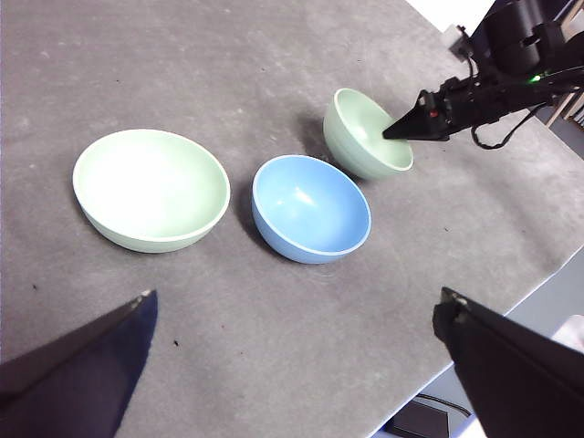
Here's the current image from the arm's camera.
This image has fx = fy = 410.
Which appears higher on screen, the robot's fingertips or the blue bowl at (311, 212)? The blue bowl at (311, 212) is higher in the photo.
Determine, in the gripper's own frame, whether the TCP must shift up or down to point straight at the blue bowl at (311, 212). Go down.
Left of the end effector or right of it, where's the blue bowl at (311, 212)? I'm going with right.
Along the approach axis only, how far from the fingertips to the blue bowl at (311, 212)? 14.2 in.
